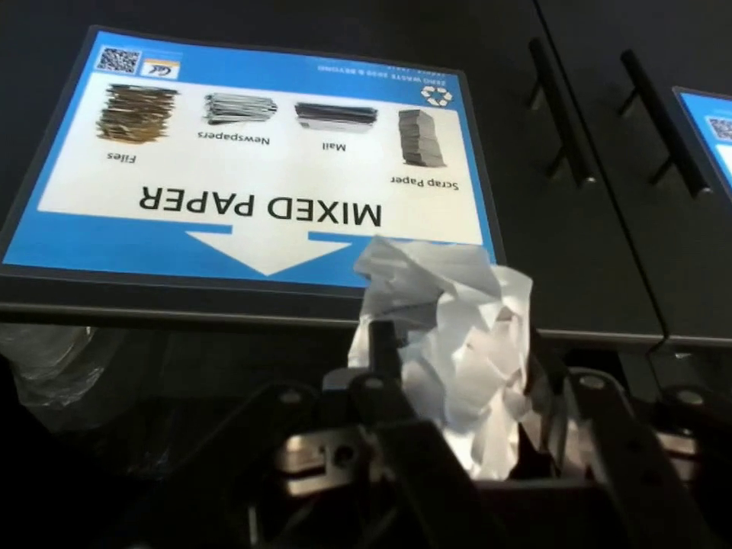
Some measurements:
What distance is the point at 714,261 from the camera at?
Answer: 383 millimeters
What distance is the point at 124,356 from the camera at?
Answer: 464 millimeters
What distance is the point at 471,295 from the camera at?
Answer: 154 millimeters
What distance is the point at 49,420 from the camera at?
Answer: 429 millimeters
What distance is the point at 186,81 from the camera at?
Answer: 404 millimeters
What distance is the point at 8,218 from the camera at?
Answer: 311 millimeters
